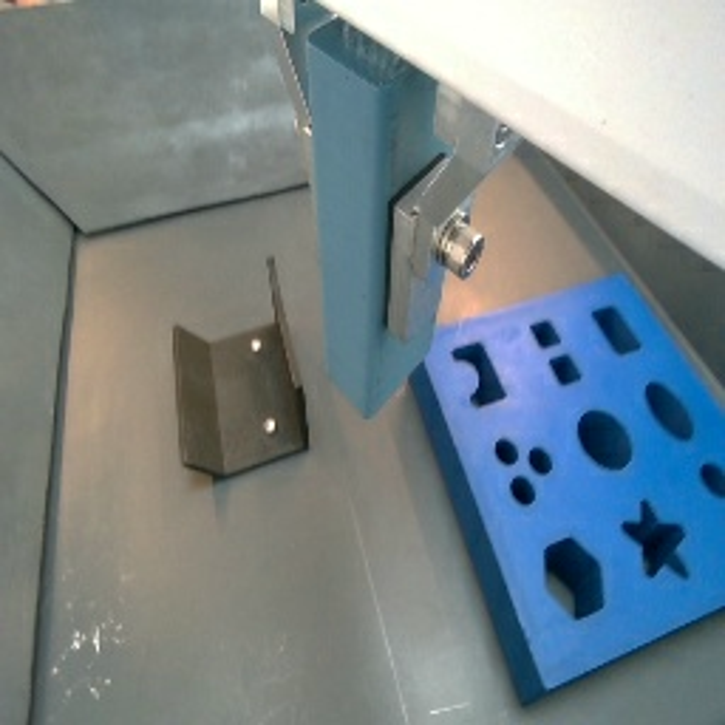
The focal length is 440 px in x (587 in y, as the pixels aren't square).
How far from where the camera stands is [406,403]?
1.417 feet

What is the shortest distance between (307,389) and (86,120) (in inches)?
14.54

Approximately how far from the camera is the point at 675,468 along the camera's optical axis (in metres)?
0.345

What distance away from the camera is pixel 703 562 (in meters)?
0.310

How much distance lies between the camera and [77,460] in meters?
0.400

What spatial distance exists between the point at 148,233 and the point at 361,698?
46.4cm

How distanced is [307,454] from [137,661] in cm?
17.6

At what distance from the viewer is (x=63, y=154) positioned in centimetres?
52.2

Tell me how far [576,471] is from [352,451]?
186mm

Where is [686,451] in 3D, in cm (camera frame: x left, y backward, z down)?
(-26.8, -35.2, 5.4)

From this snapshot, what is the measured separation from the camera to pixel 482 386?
415 millimetres

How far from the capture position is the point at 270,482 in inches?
15.43

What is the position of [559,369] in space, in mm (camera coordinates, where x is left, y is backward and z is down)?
(-190, -407, 5)

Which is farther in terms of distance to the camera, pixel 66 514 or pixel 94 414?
pixel 94 414

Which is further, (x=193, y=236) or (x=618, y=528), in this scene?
(x=193, y=236)

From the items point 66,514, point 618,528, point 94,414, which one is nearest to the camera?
point 618,528

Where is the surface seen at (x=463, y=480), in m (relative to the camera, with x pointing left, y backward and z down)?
(-0.086, -0.350, 0.070)

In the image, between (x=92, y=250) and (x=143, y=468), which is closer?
(x=143, y=468)

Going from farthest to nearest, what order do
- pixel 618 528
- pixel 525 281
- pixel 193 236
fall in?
1. pixel 193 236
2. pixel 525 281
3. pixel 618 528

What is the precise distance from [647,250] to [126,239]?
0.621m

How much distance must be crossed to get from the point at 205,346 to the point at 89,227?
0.231m

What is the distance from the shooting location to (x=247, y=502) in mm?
382

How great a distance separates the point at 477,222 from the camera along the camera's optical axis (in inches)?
22.15
